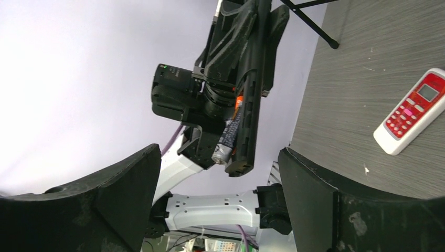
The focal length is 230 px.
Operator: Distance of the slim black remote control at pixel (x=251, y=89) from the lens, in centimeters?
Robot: 14 cm, roughly.
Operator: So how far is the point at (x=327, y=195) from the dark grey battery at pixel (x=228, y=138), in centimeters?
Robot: Close to 7 cm.
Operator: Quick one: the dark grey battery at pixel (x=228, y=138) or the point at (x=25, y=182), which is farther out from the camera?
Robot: Farther: the point at (x=25, y=182)
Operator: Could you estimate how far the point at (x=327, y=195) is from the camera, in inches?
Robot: Roughly 3 in.
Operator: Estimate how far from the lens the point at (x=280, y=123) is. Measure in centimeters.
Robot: Estimated at 79 cm.
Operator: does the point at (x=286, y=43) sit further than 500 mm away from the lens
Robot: yes
